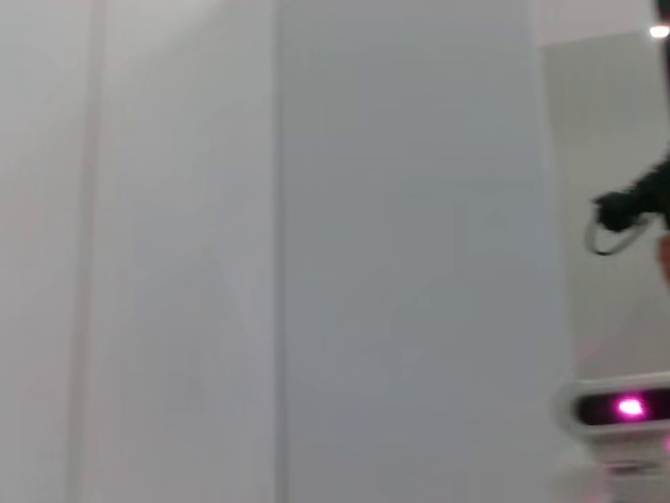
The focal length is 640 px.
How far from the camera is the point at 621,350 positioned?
1.520 metres

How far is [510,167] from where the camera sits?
883 mm

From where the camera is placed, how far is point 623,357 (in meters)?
1.514

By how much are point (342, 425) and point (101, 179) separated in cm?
46.2

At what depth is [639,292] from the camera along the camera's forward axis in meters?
1.547

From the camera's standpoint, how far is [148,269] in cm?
64.7

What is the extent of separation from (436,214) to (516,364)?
22.9 cm

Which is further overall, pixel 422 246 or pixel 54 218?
pixel 422 246

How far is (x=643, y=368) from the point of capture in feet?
4.879

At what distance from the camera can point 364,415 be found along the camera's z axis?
0.854 metres

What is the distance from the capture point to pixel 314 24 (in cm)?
102.9

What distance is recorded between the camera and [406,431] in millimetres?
833

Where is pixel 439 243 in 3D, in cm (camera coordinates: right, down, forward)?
(15.4, -1.5, 88.1)

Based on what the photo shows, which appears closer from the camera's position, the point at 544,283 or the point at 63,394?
the point at 63,394

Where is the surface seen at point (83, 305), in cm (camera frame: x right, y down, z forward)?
(-21.0, 4.4, 55.1)

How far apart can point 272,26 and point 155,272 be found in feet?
1.855

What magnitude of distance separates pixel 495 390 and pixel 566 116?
112.8 cm

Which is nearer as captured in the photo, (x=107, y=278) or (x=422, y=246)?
(x=107, y=278)

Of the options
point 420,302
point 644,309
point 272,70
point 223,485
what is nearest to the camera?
point 223,485

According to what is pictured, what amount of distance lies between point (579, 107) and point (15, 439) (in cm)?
161.5

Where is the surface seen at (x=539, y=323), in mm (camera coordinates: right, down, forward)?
(271, 88, 821)

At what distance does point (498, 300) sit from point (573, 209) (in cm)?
91.5

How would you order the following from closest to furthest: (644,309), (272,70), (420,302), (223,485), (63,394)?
(63,394)
(223,485)
(420,302)
(272,70)
(644,309)
